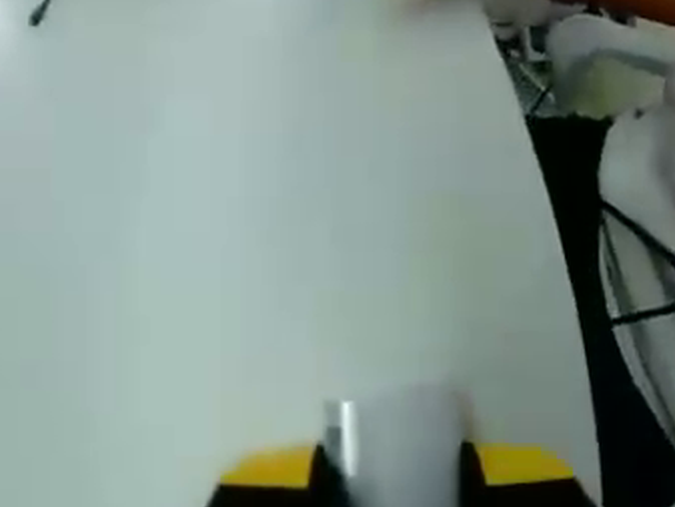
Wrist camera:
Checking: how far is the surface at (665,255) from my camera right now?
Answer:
21.4 cm
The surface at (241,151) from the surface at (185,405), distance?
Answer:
11.0 cm
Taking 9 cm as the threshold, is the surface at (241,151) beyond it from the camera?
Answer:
Yes
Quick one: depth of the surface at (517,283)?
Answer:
15.2 cm
